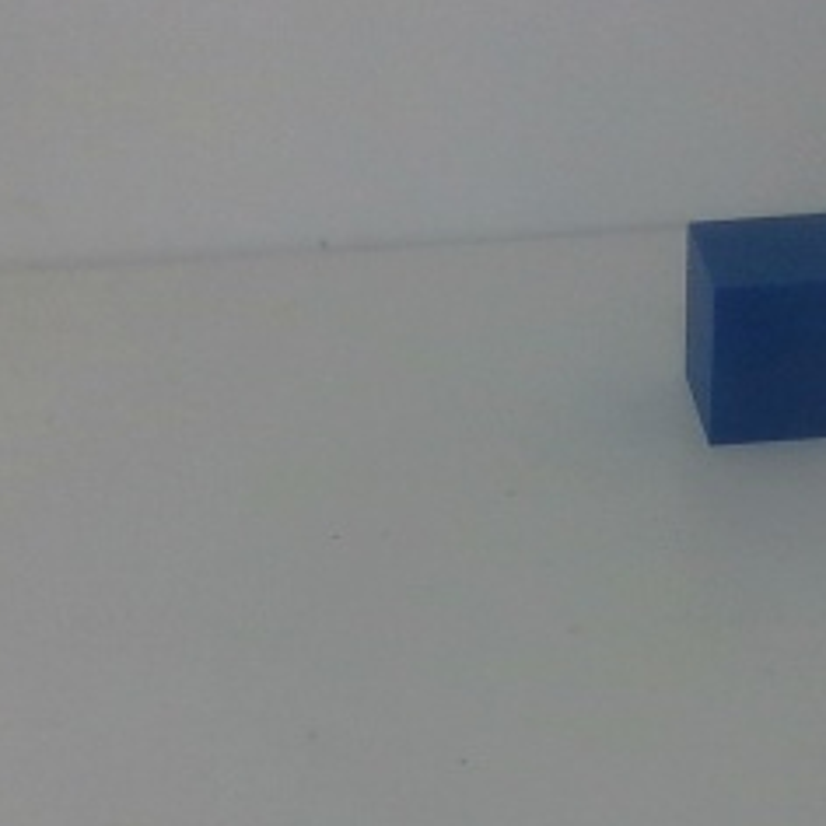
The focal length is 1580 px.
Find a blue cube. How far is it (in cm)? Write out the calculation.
Position in the image: (789, 330)
Endpoints: (789, 218), (789, 439)
Apparent size = 439 - 218 = 221 px
True size ≈ 6.4 cm
Distance = focal length × true size / apparent size = 1580 × 6.4 / 221 = 45.8 cm
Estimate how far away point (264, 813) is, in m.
0.351
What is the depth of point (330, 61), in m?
0.571
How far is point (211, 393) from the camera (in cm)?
52.1
